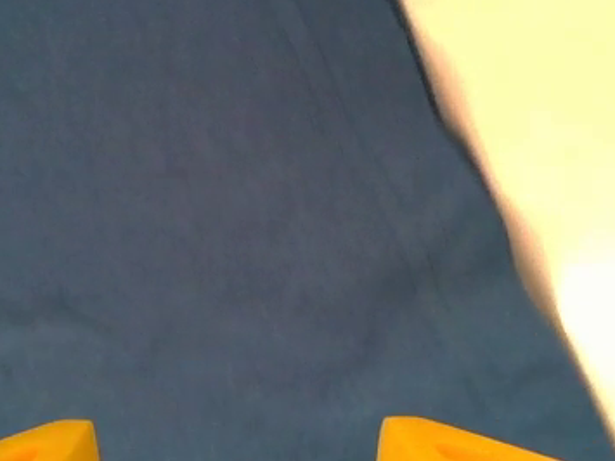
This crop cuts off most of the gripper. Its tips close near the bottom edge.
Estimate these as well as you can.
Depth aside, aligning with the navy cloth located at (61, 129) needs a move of 2.0 inches left and 0.0 inches up.
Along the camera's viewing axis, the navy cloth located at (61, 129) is 8.0 inches out.
